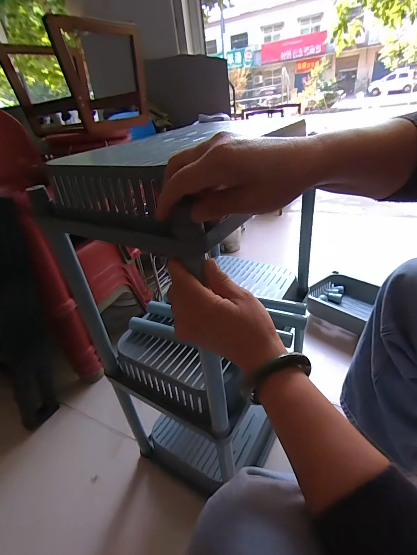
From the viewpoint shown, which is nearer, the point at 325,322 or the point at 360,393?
the point at 360,393

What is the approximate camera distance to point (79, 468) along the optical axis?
76.2 cm

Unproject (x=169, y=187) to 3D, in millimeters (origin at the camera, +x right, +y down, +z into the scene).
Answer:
(-31, -74, 234)

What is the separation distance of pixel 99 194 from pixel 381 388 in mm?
567

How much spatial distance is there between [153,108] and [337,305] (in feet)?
5.20

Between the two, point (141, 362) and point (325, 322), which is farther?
point (325, 322)

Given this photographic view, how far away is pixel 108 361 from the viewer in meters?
0.57

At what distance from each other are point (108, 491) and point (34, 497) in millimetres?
223

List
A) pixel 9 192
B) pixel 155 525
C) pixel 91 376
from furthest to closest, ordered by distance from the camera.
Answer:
1. pixel 91 376
2. pixel 9 192
3. pixel 155 525

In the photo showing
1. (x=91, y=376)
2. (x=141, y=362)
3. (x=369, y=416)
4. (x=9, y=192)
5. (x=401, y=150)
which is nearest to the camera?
(x=401, y=150)

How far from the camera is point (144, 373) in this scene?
1.690 feet

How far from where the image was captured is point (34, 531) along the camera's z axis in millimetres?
676

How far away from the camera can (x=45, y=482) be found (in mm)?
759

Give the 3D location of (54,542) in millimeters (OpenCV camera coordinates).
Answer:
(-345, 594, 642)

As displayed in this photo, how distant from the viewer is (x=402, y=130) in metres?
0.26

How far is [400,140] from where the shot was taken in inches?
9.93

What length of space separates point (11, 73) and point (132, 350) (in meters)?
1.17

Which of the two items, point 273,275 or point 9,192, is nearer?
point 273,275

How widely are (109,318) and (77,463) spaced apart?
0.53 meters

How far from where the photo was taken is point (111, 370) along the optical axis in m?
0.57

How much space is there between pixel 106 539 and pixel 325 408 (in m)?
0.66

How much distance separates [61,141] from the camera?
1.00m

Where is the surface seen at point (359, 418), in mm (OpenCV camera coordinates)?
(317, 297, 604)
